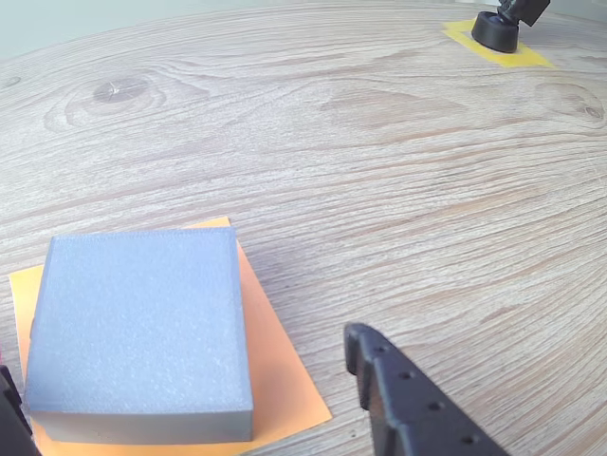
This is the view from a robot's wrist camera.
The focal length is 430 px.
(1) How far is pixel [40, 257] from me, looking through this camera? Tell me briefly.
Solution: Measured from the camera, pixel [40, 257] is 27.2cm away.
